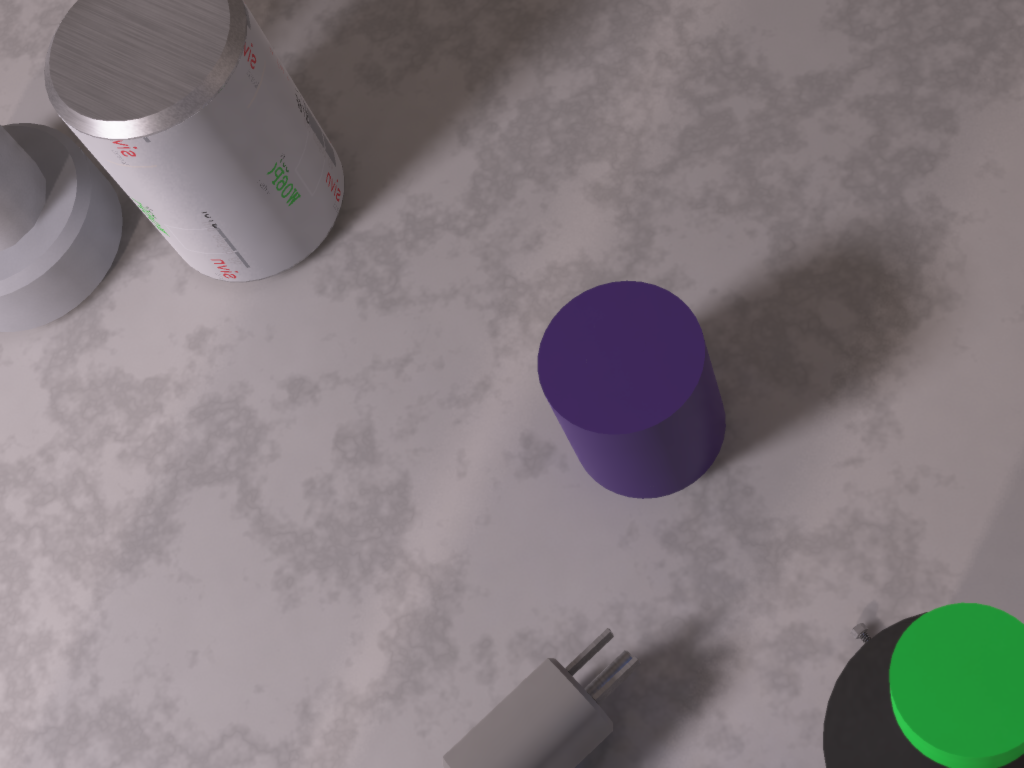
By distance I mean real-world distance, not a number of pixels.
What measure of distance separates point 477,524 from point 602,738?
9.2cm

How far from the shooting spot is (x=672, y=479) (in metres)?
0.529

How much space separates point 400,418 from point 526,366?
5.0 cm

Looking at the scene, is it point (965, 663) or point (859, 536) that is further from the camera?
point (859, 536)

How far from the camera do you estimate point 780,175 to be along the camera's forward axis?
0.581 metres

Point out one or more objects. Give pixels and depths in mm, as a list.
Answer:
- can (199, 130): 528 mm
- plug (546, 717): 479 mm

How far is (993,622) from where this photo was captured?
30.5 cm

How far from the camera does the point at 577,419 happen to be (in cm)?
49.6

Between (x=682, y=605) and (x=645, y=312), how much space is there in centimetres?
9.9

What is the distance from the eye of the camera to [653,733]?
0.507 m

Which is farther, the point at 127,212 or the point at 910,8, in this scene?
the point at 127,212

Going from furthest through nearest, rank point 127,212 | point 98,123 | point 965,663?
point 127,212 → point 98,123 → point 965,663

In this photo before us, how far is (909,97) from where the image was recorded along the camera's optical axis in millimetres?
582

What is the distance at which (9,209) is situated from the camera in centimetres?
59.5

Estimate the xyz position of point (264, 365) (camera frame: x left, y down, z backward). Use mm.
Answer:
(94, -7, -600)

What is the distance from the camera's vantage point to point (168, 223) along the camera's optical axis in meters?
0.577

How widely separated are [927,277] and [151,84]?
273 millimetres

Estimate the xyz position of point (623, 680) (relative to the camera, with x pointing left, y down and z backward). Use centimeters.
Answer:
(-3.5, 9.3, -49.5)
